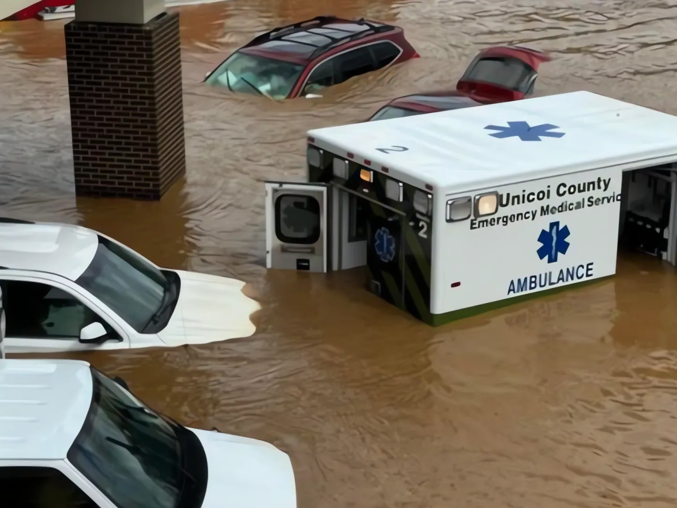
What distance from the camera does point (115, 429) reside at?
6324mm

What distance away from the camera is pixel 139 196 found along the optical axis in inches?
653

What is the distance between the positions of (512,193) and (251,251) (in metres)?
4.03

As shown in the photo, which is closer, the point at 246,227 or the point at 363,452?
the point at 363,452

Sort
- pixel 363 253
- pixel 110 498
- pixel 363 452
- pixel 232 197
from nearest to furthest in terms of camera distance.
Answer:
pixel 110 498
pixel 363 452
pixel 363 253
pixel 232 197

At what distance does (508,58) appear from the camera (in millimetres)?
20549

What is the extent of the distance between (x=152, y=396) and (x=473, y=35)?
20.9m

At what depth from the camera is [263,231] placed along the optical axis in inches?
594

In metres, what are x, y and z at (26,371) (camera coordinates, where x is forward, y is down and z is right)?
(6.29, 0.68, -1.80)

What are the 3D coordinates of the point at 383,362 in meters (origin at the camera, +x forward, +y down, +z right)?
(11.09, 1.11, 0.46)

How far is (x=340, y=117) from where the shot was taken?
21.2m

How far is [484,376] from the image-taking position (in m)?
10.8

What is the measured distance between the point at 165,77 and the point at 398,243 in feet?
19.9

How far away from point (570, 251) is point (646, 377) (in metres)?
2.17

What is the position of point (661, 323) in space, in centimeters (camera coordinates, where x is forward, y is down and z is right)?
(1206, 77, 360)

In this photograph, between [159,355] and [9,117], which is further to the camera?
[9,117]

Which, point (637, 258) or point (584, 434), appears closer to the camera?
point (584, 434)

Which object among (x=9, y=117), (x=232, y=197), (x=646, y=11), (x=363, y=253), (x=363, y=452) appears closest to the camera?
(x=363, y=452)

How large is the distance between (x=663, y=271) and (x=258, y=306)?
510 centimetres

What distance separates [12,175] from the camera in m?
17.7

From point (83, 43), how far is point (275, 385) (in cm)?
757

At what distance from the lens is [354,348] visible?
451 inches

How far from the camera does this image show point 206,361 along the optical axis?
10.9 m
